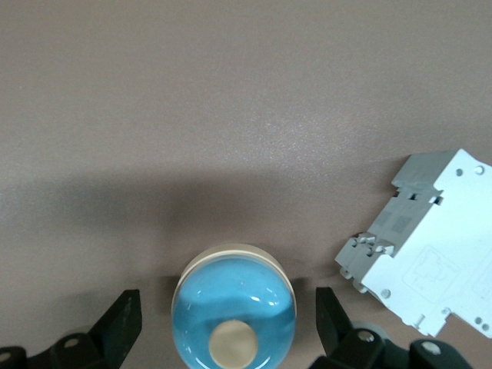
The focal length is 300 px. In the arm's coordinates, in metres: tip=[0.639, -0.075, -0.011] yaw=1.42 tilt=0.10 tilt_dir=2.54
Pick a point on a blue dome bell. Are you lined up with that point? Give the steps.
Blue dome bell: pixel (234, 312)
Spot straight below the gripper: (228, 293)
Offset right in the image ≈ 0.004 m
Offset up in the image ≈ 0.008 m (measured in the arm's xy plane; from this camera angle, the point appears below the landing spot)
Image right, in the arm's axes = (cos(yaw), sin(yaw)) = (cos(1.42), sin(1.42)) = (0.150, 0.989)
Image up, in the arm's axes = (-sin(yaw), cos(yaw)) = (-0.989, 0.150)
Move = offset right × image right + offset up × image up = 0.004 × (0.150, 0.989) + 0.008 × (-0.989, 0.150) = (-0.007, 0.005) m
New position = tip + move = (0.639, -0.075) + (-0.007, 0.005) = (0.632, -0.070) m
Distance to move = √((-0.007)² + 0.005²) = 0.009 m
Lined up (within 0.02 m)? 0.009 < 0.02, so yes
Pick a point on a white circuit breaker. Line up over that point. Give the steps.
White circuit breaker: pixel (430, 246)
Spot straight below the gripper: (228, 293)
Offset right in the image ≈ 0.088 m
Offset up in the image ≈ 0.033 m
Image right, in the arm's axes = (cos(yaw), sin(yaw)) = (cos(1.42), sin(1.42)) = (0.150, 0.989)
Image up, in the arm's axes = (-sin(yaw), cos(yaw)) = (-0.989, 0.150)
Move = offset right × image right + offset up × image up = 0.088 × (0.150, 0.989) + 0.033 × (-0.989, 0.150) = (-0.019, 0.092) m
New position = tip + move = (0.639, -0.075) + (-0.019, 0.092) = (0.620, 0.017) m
Distance to move = √((-0.019)² + 0.092²) = 0.094 m
Lined up before moving (within 0.02 m)? 0.094 ≥ 0.02, so no
